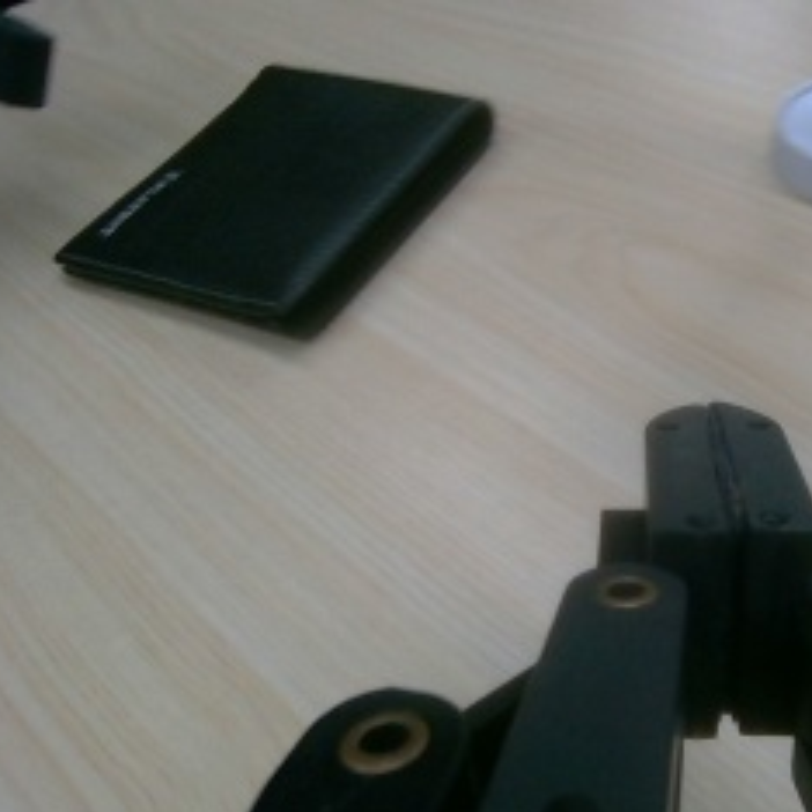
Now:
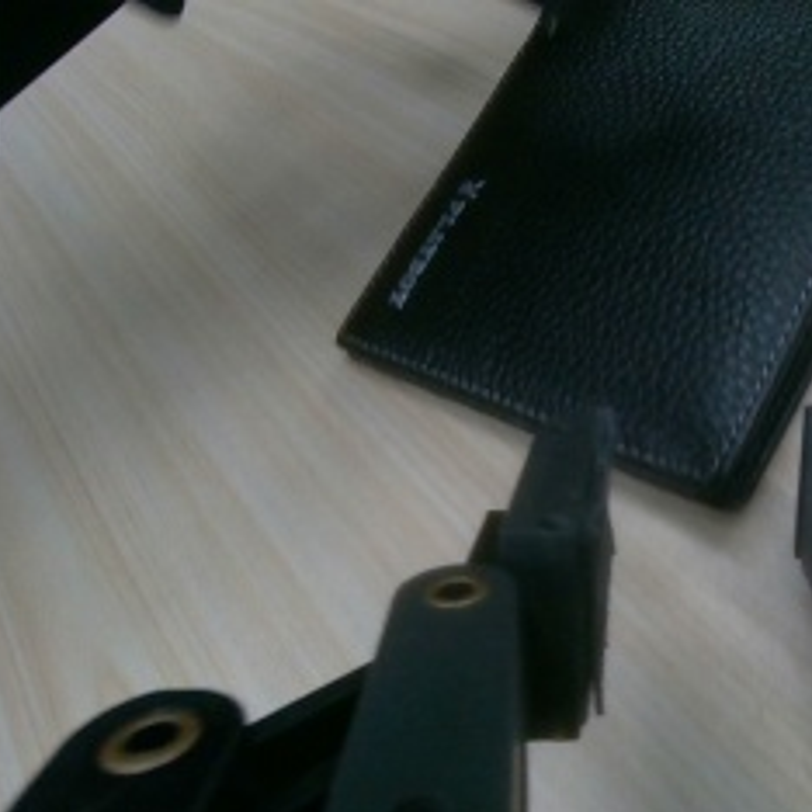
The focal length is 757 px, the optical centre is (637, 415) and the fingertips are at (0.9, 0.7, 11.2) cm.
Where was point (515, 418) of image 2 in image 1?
[174, 292]
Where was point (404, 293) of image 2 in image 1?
[111, 228]
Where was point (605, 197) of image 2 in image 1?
[256, 182]
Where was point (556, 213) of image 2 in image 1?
[225, 189]
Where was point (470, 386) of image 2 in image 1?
[144, 274]
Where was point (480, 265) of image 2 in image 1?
[168, 213]
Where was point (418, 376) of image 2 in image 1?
[109, 274]
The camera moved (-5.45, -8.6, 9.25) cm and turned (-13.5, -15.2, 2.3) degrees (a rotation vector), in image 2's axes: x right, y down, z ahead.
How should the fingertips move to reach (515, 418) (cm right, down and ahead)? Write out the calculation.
Match in image 1: (174, 292)
Lens distortion: small
Without the rotation = (174, 292) rotated by (13.5, 15.2, -2.3) degrees = (390, 138)
Parallax in y = 138 − 418 = -280 px
Pixels from centre = 138 − 415 = -277 px
Depth = (focal length × move down − pixels from centre × move ahead) / parallax = (757 × (-8.6) − (-277) × 9.25) / (-280) = (-6510.2 − (-2562.25)) / (-280) = -3947.95 / (-280) = 14.1 cm
Right of the camera = (x − centre x) × depth / focal length = (515 − 637) × 14.1 / 757 = -2.3 cm
Down from the camera = (y − centre y) × depth / focal length = (418 − 415) × 14.1 / 757 = 0.1 cm
Offset = (right, down, depth) − fingertips = (-2.3, 0.1, 14.1) − (0.9, 0.7, 11.2) = (-3.2, -0.6, 2.9) cm
If I closed now, would that point be between the fingertips? no
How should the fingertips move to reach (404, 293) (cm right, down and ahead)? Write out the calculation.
Match in image 1: (111, 228)
Lens distortion: small
Without the rotation = (111, 228) rotated by (13.5, 15.2, -2.3) degrees = (330, 81)
Parallax in y = 81 − 293 = -212 px
Pixels from centre = 81 − 415 = -334 px
Depth = (focal length × move down − pixels from centre × move ahead) / parallax = (757 × (-8.6) − (-334) × 9.25) / (-212) = (-6510.2 − (-3089.5)) / (-212) = -3420.7 / (-212) = 16.1 cm
Right of the camera = (x − centre x) × depth / focal length = (404 − 637) × 16.1 / 757 = -5.0 cm
Down from the camera = (y − centre y) × depth / focal length = (293 − 415) × 16.1 / 757 = -2.6 cm
Offset = (right, down, depth) − fingertips = (-5.0, -2.6, 16.1) − (0.9, 0.7, 11.2) = (-5.9, -3.3, 4.9) cm
If I closed now, would that point be between the fingertips? no
